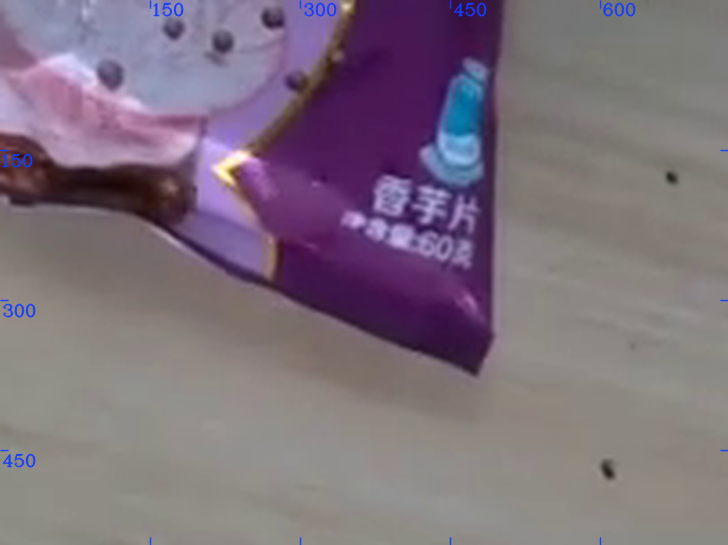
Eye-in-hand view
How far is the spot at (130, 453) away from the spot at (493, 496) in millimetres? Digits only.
74
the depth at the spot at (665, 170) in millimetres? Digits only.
253
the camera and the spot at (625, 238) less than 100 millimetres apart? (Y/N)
N
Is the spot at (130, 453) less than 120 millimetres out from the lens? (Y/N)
N
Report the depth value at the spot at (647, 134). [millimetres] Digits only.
255
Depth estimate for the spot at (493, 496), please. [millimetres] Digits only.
238
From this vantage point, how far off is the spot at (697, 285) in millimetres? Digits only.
248
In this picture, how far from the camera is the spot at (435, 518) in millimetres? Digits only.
237
